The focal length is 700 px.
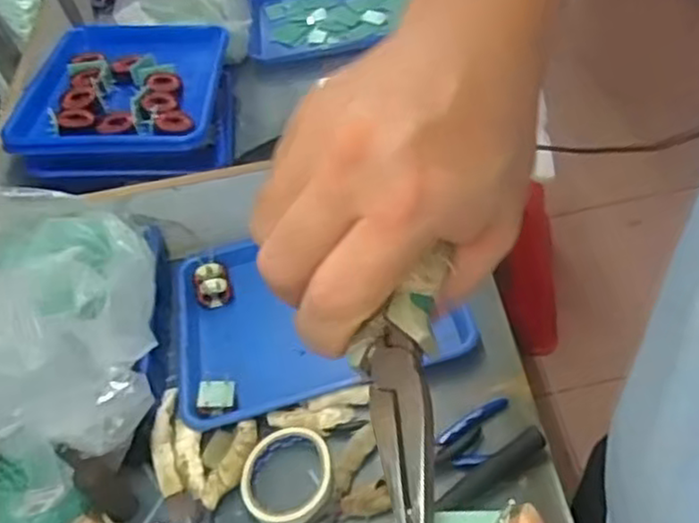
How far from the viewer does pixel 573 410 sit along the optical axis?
1546mm

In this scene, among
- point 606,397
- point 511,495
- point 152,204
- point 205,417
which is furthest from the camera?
point 606,397

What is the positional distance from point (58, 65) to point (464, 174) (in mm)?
1004

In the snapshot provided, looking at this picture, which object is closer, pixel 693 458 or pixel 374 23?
pixel 693 458

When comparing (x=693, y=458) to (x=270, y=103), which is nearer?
(x=693, y=458)

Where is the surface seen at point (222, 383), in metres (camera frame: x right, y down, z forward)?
(-0.136, 0.131, 0.798)

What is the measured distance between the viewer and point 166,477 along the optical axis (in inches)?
30.39

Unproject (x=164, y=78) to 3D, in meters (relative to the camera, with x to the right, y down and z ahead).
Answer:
(-0.262, -0.264, 1.026)

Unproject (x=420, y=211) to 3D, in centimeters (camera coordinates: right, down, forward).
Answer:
(2.4, -1.7, 23.5)

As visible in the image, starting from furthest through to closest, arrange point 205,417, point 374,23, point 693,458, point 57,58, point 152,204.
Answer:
point 374,23
point 57,58
point 152,204
point 205,417
point 693,458

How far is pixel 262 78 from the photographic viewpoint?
4.070 ft

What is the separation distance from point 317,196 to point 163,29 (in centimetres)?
102.1

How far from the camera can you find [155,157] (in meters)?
0.964

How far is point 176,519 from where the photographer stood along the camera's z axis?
2.459 feet

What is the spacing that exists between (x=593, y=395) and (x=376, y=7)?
96.5cm

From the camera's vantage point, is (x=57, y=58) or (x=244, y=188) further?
(x=57, y=58)

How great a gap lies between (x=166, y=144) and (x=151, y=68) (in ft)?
0.614

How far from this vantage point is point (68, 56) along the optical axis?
1.094 m

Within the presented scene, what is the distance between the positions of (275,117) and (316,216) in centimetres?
109.8

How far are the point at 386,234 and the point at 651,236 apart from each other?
1.856 metres

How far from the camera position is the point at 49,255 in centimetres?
81.6

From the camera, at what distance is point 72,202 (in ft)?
2.861

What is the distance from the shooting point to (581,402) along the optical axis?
155.4 cm
